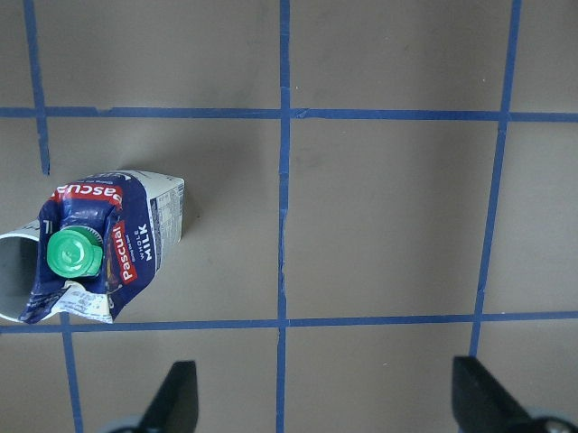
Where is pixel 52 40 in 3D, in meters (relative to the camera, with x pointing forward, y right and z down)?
(0.404, -0.235, -0.169)

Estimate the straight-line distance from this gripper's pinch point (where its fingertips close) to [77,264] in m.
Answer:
0.181

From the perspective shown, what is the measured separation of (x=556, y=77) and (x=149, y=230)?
1.469 feet

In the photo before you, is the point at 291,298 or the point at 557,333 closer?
the point at 291,298

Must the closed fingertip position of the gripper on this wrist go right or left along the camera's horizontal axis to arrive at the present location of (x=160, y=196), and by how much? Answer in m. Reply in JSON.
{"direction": "left", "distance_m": 0.130}

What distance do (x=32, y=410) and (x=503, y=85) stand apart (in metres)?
0.659

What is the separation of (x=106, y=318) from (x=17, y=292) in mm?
205

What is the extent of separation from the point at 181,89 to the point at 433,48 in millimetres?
264

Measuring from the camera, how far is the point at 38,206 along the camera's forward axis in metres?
0.441

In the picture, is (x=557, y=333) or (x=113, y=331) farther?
(x=557, y=333)

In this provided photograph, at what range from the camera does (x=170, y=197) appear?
15.50 inches

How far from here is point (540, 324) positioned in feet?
1.711

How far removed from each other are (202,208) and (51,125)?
6.77 inches

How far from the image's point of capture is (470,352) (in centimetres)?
52.3

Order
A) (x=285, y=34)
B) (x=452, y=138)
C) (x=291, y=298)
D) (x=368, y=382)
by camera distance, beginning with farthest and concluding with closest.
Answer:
(x=368, y=382), (x=291, y=298), (x=452, y=138), (x=285, y=34)

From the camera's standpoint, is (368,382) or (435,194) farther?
(368,382)

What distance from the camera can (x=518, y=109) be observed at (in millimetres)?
456

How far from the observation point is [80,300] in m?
0.264

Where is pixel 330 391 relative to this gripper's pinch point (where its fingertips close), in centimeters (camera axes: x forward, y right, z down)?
(36.2, 3.5, 16.3)

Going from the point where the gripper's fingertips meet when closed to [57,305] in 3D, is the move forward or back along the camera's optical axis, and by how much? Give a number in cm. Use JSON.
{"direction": "forward", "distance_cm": 10.1}

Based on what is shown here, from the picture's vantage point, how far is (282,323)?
1.622 feet

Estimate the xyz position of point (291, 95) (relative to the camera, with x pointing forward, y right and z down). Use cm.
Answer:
(43.4, -0.3, -12.3)

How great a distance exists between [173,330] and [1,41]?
34.7 centimetres

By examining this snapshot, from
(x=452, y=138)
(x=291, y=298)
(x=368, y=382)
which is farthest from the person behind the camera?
(x=368, y=382)

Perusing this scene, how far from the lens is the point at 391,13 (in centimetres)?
42.2

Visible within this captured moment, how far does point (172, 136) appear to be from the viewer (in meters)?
0.435

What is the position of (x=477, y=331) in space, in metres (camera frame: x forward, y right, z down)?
(0.517, 0.227, 0.146)
